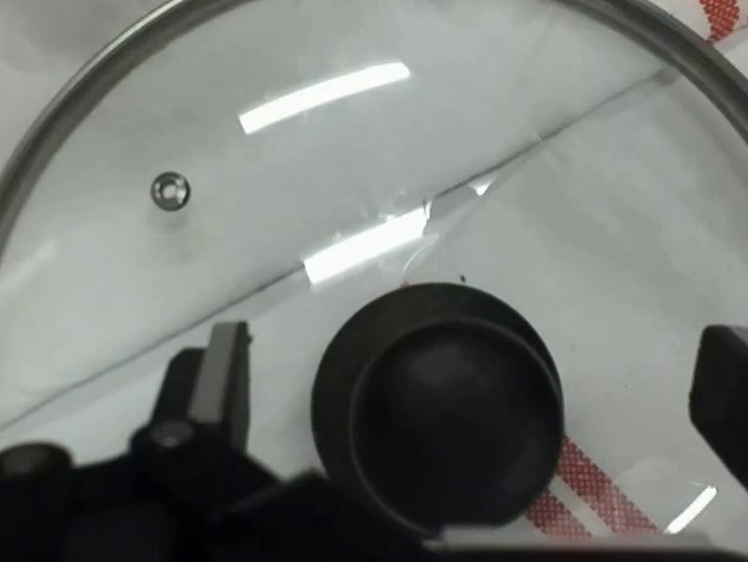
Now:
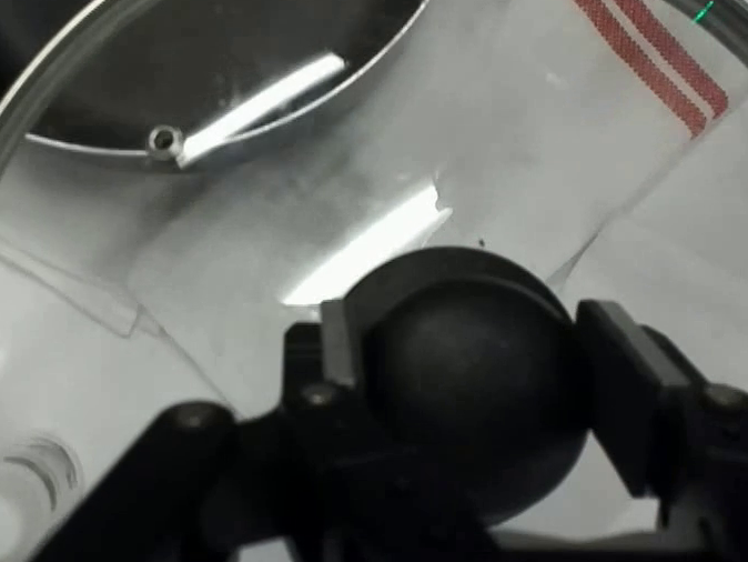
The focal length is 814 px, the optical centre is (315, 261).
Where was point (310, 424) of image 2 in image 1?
on the gripper
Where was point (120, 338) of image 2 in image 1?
out of view
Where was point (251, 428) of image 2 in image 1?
on the gripper
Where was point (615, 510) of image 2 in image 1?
out of view
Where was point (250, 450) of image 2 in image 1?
on the gripper
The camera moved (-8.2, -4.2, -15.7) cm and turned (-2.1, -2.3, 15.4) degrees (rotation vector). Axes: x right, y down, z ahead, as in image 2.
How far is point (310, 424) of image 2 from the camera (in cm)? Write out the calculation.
Match in image 1: it moves with the camera, so can't triangulate
Estimated depth ≈ 11.8 cm
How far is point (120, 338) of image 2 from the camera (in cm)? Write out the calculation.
Match in image 1: out of view, so can't triangulate
Estimated depth ≈ 39.3 cm
